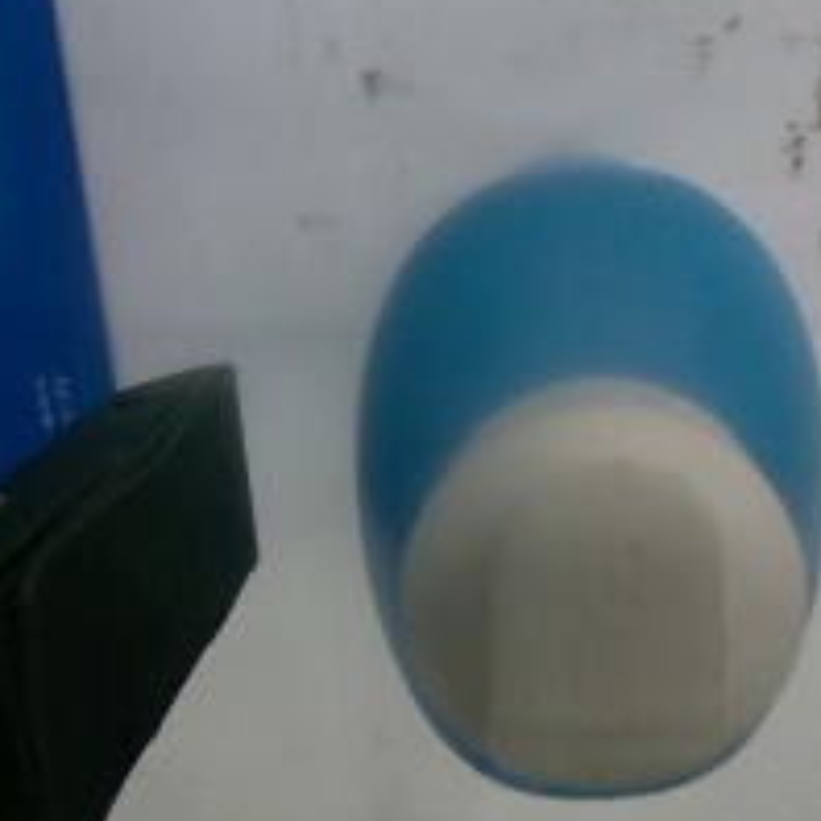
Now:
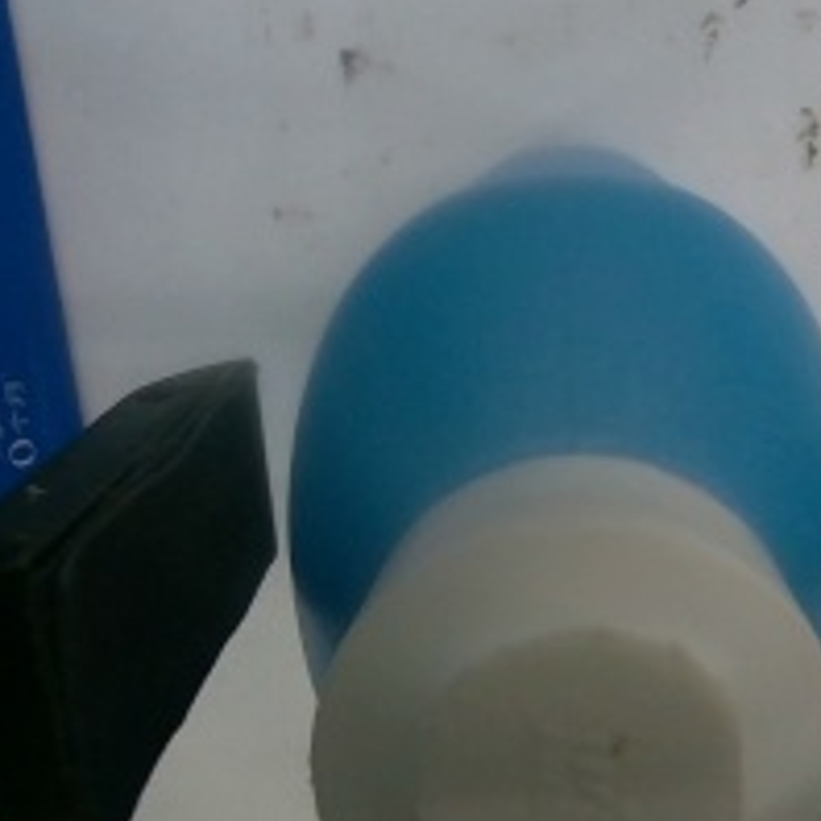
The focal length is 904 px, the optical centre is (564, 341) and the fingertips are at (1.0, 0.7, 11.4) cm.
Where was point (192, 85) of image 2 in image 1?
[226, 103]
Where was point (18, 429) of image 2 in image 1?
[65, 421]
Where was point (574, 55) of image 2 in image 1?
[578, 75]
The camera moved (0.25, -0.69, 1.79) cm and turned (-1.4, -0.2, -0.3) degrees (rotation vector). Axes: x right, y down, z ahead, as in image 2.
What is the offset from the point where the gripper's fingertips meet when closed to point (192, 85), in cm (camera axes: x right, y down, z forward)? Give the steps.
In image 1: (226, 103)
Lens distortion: small
With the camera's turn undone = (226, 103) rotated by (1.4, 0.2, 0.3) degrees = (229, 78)
Parallax in x = 229 - 192 = 37 px
Pixels from centre = 229 - 564 = -335 px
Depth = (focal length × move right - pixels from centre × move ahead) / parallax = (904 × 0.25 - (-335) × 1.79) / 37 = (226 - (-599.65)) / 37 = 825.65 / 37 = 22.3 cm
Right of the camera = (x - centre x) × depth / focal length = (192 - 564) × 22.3 / 904 = -9.2 cm
Down from the camera = (y - centre y) × depth / focal length = (85 - 341) × 22.3 / 904 = -6.3 cm
From the fingertips = (right, down, depth) - fingertips = (-9.2, -6.3, 22.3) - (1.0, 0.7, 11.4) = (-10.2, -7.0, 10.9) cm
Between the fingers? no
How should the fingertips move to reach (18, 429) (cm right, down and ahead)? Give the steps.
In image 1: (65, 421)
Lens distortion: small
With the camera's turn undone = (65, 421) rotated by (1.4, 0.2, 0.3) degrees = (70, 396)
Parallax in x = 70 - 18 = 52 px
Pixels from centre = 70 - 564 = -494 px
Depth = (focal length × move right - pixels from centre × move ahead) / parallax = (904 × 0.25 - (-494) × 1.79) / 52 = (226 - (-884.26)) / 52 = 1110.26 / 52 = 21.4 cm
Right of the camera = (x - centre x) × depth / focal length = (18 - 564) × 21.4 / 904 = -12.9 cm
Down from the camera = (y - centre y) × depth / focal length = (429 - 341) × 21.4 / 904 = 2.1 cm
From the fingertips = (right, down, depth) - fingertips = (-12.9, 2.1, 21.4) - (1.0, 0.7, 11.4) = (-13.9, 1.4, 10.0) cm
Between the fingers? no
